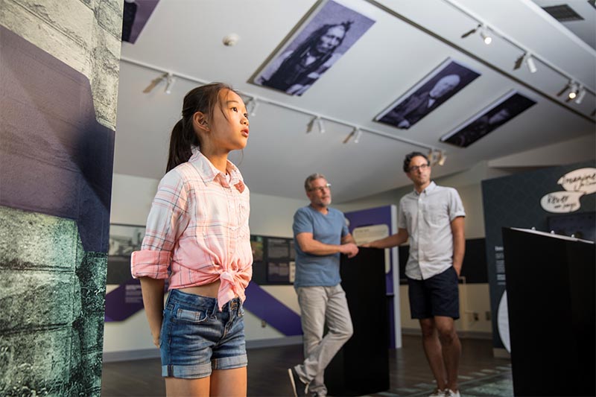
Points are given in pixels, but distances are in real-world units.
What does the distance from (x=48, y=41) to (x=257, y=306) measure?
21.8 feet

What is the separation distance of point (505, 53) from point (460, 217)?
2.90 m

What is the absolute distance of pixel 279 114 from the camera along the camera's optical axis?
556 centimetres

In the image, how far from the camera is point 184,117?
1.33 meters

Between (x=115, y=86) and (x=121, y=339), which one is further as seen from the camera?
(x=121, y=339)

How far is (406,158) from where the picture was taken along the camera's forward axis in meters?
3.23

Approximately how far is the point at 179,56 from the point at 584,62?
4.33 m

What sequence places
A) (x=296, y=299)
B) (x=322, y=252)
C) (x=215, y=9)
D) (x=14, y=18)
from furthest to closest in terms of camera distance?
(x=296, y=299) → (x=215, y=9) → (x=322, y=252) → (x=14, y=18)

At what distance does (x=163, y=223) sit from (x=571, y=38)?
17.1 feet

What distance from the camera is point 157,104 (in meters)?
4.95

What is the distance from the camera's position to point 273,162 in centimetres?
656

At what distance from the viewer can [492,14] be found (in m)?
4.51

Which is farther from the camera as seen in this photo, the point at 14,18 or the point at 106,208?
the point at 106,208

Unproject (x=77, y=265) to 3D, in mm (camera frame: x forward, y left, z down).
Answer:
(1010, 443, 135)

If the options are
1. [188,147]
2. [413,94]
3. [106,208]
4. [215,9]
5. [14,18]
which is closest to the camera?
[14,18]

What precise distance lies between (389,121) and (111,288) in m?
3.88

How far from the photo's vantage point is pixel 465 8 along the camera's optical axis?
14.3 feet

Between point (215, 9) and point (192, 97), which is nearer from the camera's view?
point (192, 97)

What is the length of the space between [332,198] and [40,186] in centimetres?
750

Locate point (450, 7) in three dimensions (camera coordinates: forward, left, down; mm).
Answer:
(4332, -1312, -1649)

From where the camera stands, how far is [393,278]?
703 cm

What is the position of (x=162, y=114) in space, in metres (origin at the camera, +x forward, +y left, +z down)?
(5.09, 1.38, -0.85)

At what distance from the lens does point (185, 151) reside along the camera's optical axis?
1312 mm
